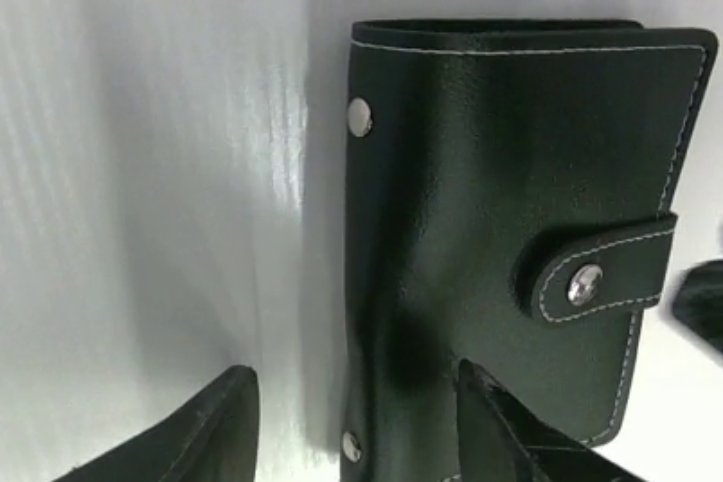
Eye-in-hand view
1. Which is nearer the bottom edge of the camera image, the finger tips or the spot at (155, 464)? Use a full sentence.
The spot at (155, 464) is nearer the bottom of the camera image than the finger tips.
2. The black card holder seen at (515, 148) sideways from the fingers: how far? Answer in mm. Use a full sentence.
Seen from the wrist camera, the black card holder seen at (515, 148) is offset from the fingertips by 29 mm right.
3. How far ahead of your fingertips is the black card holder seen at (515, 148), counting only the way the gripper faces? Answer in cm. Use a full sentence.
Measured along the approach axis, the fingertips are short of the black card holder seen at (515, 148) by 2 cm.
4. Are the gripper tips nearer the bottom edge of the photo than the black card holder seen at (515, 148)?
Yes.
